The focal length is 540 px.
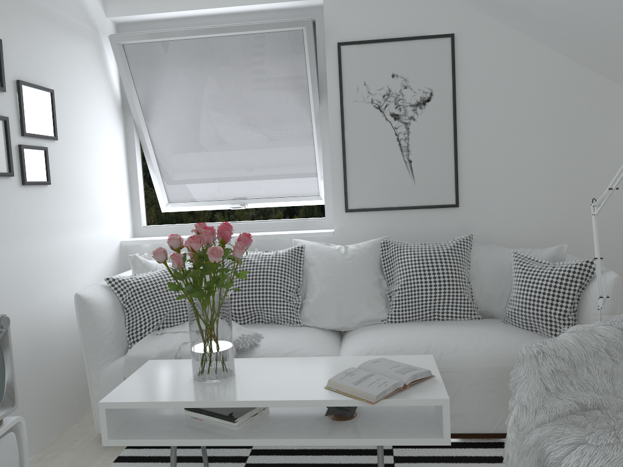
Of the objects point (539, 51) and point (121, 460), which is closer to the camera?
point (121, 460)

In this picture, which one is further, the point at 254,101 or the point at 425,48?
the point at 254,101

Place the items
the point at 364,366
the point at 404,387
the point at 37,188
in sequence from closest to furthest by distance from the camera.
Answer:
the point at 404,387
the point at 364,366
the point at 37,188

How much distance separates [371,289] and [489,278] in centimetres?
65

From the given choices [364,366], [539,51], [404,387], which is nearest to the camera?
[404,387]

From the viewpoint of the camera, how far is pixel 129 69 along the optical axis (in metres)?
3.56

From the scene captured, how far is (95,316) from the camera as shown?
268cm

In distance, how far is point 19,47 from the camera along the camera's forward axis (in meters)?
2.62

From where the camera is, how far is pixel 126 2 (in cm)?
351

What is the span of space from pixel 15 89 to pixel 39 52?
0.32 metres

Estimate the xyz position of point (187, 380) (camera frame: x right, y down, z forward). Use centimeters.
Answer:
(-47, 56, 205)

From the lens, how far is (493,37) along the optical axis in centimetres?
331

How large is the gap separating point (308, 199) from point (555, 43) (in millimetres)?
1902

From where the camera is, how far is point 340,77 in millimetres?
3412

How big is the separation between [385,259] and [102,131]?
1947mm

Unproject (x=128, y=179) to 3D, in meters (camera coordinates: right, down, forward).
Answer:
(-1.28, -0.37, 3.75)

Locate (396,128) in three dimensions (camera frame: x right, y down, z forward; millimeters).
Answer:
(537, -664, 3415)

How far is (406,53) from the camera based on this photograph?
3.36 meters

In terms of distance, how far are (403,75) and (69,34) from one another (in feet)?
6.51

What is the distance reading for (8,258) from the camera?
247cm

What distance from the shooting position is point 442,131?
11.1 ft

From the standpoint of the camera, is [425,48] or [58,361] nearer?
[58,361]

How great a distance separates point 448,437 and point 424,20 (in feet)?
8.35
